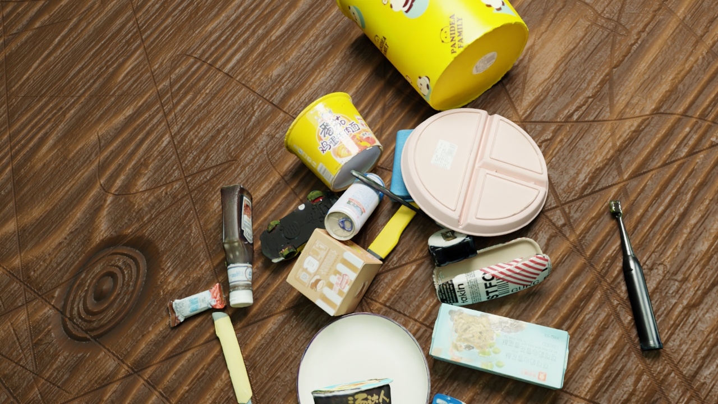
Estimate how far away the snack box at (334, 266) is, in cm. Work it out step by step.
Endpoints: (300, 252), (366, 291)
Physical span: about 11.5 cm
Span in pixels = sqrt((366 - 300)^2 + (291 - 252)^2) = 77 px
Focal length: about 510 px
Distance from the camera = focal length * physical span / span in pixels = 510 * 11.5 / 77 = 76.2 cm
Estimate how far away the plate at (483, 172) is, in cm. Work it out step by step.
Endpoints: (401, 172), (547, 172)
Physical span: about 22.3 cm
Span in pixels = 547 - 401 = 146 px
Distance from the camera = focal length * physical span / span in pixels = 510 * 22.3 / 146 = 77.9 cm
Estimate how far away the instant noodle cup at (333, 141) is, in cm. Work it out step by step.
Endpoints: (315, 100), (368, 172)
Physical span: about 14.6 cm
Span in pixels = sqrt((368 - 315)^2 + (172 - 100)^2) = 89 px
Distance from the camera = focal length * physical span / span in pixels = 510 * 14.6 / 89 = 83.7 cm
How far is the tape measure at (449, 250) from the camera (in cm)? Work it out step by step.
Endpoints: (429, 251), (472, 238)
Physical span: about 6.8 cm
Span in pixels = sqrt((472 - 429)^2 + (251 - 238)^2) = 45 px
Distance from the camera = focal length * physical span / span in pixels = 510 * 6.8 / 45 = 77.1 cm
